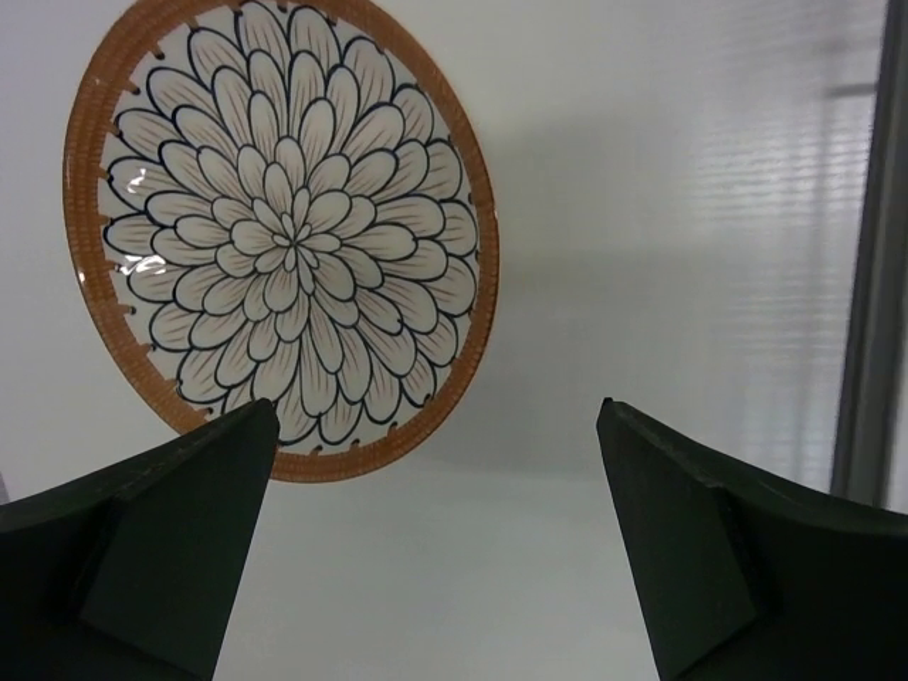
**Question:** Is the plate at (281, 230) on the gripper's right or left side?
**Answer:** Left.

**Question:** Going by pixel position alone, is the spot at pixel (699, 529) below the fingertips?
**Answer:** Yes.

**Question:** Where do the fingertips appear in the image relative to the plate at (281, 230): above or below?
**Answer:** Below.

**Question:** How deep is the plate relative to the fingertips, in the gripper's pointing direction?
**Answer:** 4.5 in.

